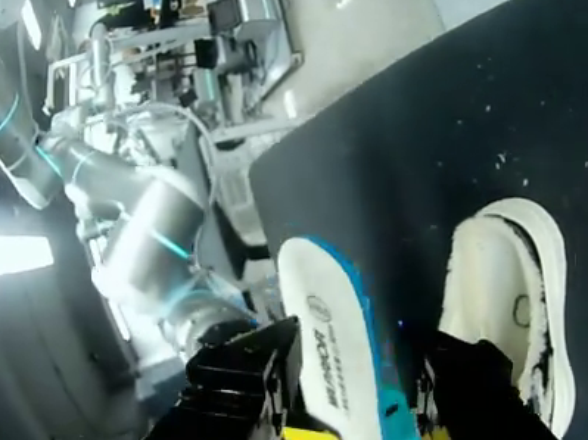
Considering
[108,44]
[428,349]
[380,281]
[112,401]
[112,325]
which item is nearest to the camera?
[428,349]

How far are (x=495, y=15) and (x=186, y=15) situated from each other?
2.560m

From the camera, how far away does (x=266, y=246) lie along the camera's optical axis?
1331mm

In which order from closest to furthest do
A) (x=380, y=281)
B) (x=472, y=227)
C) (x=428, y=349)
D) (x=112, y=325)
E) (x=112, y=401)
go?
1. (x=428, y=349)
2. (x=472, y=227)
3. (x=380, y=281)
4. (x=112, y=401)
5. (x=112, y=325)

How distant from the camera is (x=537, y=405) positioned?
0.126 m

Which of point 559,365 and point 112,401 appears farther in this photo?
point 112,401

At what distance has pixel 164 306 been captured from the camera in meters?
0.343

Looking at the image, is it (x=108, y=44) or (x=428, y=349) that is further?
(x=108, y=44)

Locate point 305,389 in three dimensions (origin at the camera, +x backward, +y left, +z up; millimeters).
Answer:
(-164, -3, -99)

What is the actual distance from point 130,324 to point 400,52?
5492 mm

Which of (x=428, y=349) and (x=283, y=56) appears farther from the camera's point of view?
(x=283, y=56)

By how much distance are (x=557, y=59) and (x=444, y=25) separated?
940 millimetres

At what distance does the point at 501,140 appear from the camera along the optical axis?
178 millimetres

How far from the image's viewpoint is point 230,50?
197.3 cm

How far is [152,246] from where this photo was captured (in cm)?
32.4

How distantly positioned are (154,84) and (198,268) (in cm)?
358.0

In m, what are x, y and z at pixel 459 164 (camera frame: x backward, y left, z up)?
(-0.219, -0.129, 0.044)

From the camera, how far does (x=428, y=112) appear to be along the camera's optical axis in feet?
0.757

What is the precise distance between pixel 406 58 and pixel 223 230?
1.088 m

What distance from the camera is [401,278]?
326 millimetres

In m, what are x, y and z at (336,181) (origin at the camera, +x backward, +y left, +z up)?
(-0.384, -0.053, 0.048)

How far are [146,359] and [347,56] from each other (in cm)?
556.6

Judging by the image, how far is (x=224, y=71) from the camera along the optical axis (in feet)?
6.886
